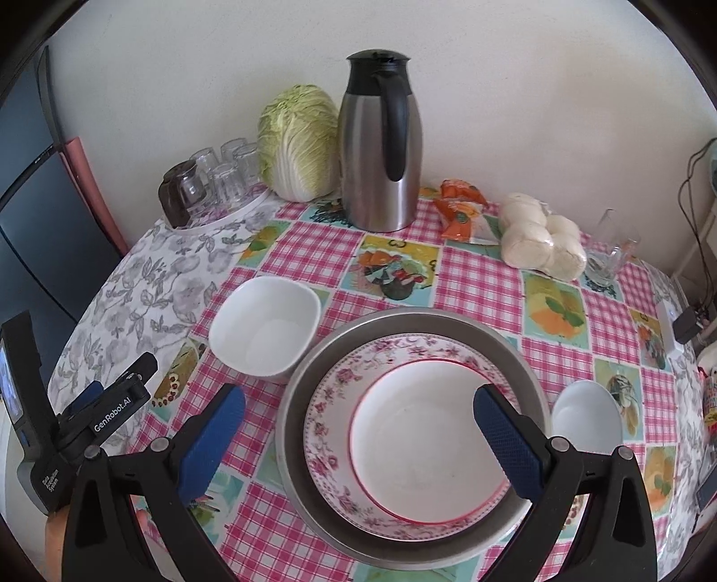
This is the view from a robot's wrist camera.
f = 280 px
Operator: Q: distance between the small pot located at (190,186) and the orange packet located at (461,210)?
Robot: 52.1 centimetres.
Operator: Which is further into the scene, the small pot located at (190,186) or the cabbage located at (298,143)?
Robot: The small pot.
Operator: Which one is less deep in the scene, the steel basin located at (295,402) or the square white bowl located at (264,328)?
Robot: The steel basin.
